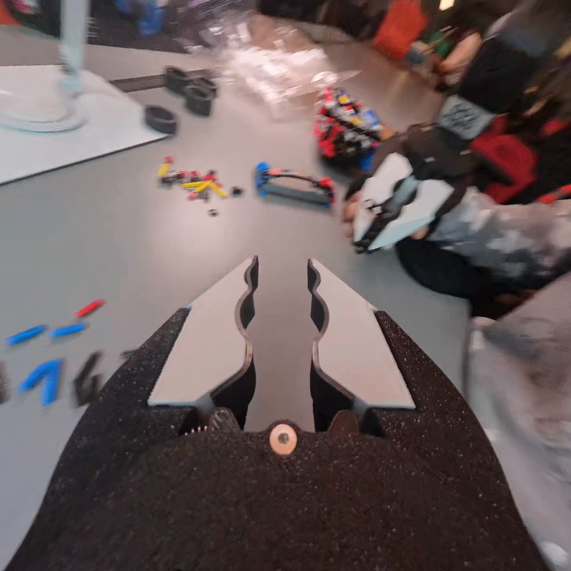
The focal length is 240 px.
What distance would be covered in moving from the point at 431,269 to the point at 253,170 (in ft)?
0.939

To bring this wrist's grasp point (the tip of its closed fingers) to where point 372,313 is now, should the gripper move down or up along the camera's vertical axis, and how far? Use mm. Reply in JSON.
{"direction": "down", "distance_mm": 25}

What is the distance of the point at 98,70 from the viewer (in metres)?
0.343

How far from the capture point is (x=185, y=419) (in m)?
0.059

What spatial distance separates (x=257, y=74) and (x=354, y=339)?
57.1 centimetres

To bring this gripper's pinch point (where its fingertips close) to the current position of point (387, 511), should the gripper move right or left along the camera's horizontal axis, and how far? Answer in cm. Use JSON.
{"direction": "right", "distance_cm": 1.8}

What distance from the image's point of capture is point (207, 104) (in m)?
0.366

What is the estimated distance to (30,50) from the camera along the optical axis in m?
0.312

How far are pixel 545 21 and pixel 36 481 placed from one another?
39.7 cm

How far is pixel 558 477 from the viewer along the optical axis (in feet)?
0.586

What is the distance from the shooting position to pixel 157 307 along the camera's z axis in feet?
0.620

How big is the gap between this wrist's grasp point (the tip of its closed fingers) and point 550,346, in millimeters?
286

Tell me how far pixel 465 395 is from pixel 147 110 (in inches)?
19.57

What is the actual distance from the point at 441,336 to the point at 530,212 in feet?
0.764

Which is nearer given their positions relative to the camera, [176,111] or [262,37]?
[176,111]

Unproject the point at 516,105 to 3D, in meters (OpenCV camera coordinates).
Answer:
(3.194, -2.495, 3.314)

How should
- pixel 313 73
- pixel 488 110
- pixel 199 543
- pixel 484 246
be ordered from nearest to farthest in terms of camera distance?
pixel 199 543, pixel 488 110, pixel 484 246, pixel 313 73

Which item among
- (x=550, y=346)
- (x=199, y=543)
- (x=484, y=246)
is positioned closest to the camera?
(x=199, y=543)

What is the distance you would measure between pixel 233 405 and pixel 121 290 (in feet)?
0.535

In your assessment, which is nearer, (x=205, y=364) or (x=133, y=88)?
(x=205, y=364)

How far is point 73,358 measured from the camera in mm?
152

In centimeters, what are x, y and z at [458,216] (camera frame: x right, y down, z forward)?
(23.3, -9.4, 32.3)

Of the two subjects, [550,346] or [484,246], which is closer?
[550,346]

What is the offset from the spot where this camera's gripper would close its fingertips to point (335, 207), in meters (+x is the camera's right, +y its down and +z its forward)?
(0.076, -0.105, 0.213)

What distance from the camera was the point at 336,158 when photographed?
410 mm

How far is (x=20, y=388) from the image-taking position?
13.5 centimetres

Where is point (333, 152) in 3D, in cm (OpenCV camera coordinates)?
(8.0, -22.0, 39.8)
